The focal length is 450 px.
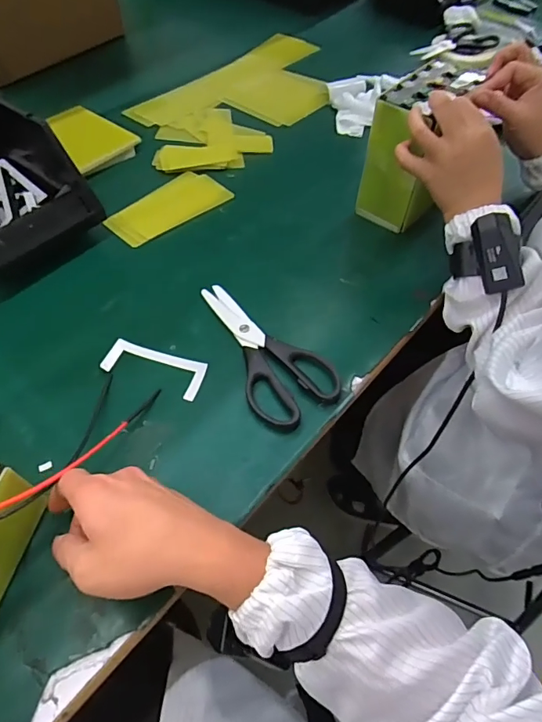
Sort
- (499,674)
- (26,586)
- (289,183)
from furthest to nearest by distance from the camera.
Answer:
(289,183), (26,586), (499,674)

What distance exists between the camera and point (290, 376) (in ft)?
1.398

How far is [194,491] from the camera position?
0.406m

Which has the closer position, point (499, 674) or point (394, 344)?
point (499, 674)

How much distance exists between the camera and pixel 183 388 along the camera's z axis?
0.427 m

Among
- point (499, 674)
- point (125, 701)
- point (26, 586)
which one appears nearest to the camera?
point (499, 674)

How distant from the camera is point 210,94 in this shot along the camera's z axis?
0.742m

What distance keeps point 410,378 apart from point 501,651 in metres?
0.372

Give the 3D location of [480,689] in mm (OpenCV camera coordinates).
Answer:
(126, 198, 271)

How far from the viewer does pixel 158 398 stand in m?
0.421

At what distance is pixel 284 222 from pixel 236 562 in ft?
1.366

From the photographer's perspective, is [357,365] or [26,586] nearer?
[26,586]

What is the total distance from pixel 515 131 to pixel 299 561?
508 millimetres

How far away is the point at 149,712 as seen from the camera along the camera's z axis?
388 mm

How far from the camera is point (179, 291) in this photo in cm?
49.7

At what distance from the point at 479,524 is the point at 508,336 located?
1.039 ft

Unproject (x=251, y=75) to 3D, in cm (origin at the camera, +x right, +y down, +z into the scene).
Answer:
(-3.3, -48.7, 76.9)

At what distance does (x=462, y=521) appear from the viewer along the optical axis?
2.022 feet

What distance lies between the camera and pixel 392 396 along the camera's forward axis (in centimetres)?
64.7

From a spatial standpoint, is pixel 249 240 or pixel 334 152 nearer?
pixel 249 240

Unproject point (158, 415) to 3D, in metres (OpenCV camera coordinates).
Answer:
(-0.103, 0.050, 0.412)

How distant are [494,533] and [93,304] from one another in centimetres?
57.2

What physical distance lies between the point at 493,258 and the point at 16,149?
61.9cm
